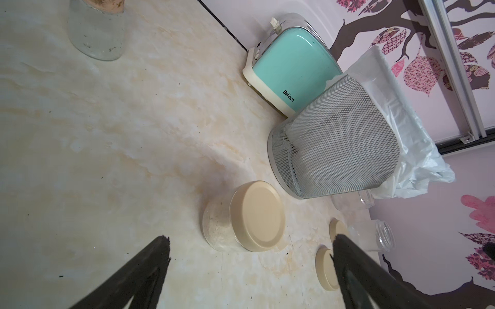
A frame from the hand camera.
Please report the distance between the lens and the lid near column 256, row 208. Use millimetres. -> 214 millimetres or so.
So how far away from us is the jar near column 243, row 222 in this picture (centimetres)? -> Around 19.6 centimetres.
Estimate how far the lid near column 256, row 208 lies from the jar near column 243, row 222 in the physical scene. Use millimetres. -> 26 millimetres
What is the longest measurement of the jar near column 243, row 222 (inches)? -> Around 4.9 inches long.
